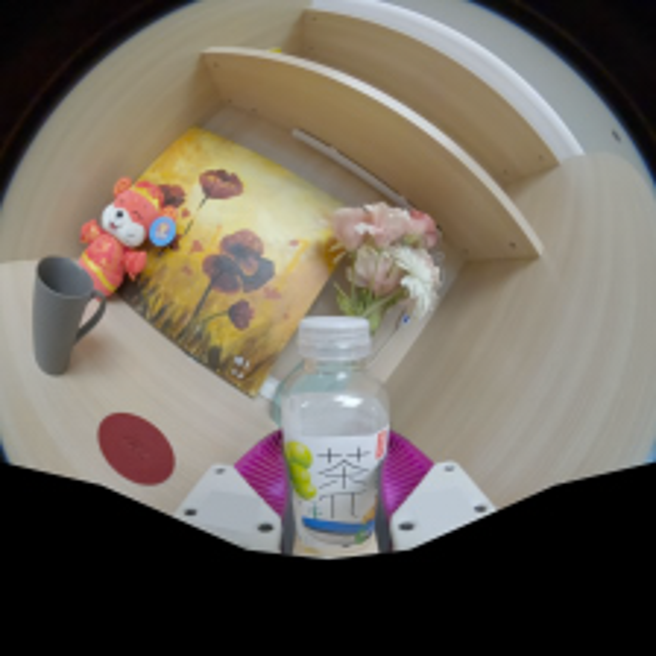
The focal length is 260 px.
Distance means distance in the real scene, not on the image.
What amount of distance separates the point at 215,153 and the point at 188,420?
516 millimetres

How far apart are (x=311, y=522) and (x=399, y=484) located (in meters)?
0.061

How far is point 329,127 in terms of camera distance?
1.244 feet

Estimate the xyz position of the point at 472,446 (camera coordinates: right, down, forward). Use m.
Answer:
(0.183, 0.151, 0.260)

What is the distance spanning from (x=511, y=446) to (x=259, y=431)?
0.348 m

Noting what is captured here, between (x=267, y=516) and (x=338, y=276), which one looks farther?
(x=338, y=276)

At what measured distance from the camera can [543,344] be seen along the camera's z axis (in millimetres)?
239

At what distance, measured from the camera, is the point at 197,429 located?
0.894 ft

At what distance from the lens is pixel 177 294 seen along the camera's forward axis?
1.312 feet

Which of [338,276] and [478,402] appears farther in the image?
[338,276]

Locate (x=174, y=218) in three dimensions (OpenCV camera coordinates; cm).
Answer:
(-27.8, -19.6, 36.8)

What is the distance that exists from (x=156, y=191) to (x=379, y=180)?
0.444m

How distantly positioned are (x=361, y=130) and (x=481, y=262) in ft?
1.203

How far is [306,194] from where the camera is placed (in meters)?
0.455

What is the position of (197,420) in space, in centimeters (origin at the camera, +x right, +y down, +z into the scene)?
(-17.2, 12.2, 28.8)

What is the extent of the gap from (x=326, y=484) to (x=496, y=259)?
51.6cm

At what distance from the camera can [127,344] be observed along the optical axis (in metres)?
0.299

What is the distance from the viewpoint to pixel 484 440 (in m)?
0.249

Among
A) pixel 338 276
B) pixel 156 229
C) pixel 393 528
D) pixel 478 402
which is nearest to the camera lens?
pixel 393 528

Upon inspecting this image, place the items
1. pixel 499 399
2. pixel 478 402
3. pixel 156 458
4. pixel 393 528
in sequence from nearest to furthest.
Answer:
pixel 393 528
pixel 156 458
pixel 499 399
pixel 478 402

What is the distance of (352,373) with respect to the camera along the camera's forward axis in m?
0.120

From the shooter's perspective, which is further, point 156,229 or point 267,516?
point 156,229

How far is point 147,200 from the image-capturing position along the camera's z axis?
12.33 inches
